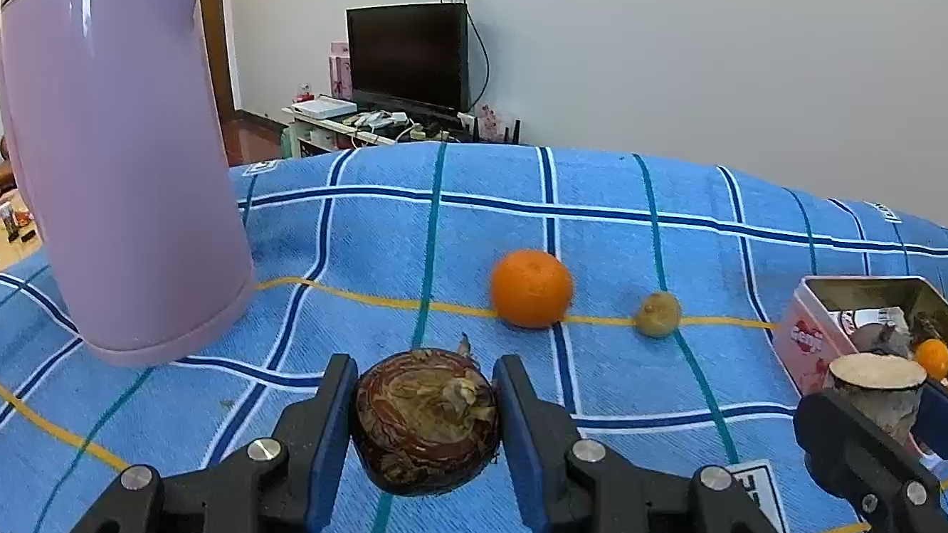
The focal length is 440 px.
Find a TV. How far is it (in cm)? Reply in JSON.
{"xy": [407, 50], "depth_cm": 176.1}
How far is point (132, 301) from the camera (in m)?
0.198
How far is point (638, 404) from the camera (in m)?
0.188
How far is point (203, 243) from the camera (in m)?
0.222
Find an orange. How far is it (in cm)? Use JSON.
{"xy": [529, 279], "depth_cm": 23.1}
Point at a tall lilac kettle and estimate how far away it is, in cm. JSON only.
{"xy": [102, 80], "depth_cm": 15.0}
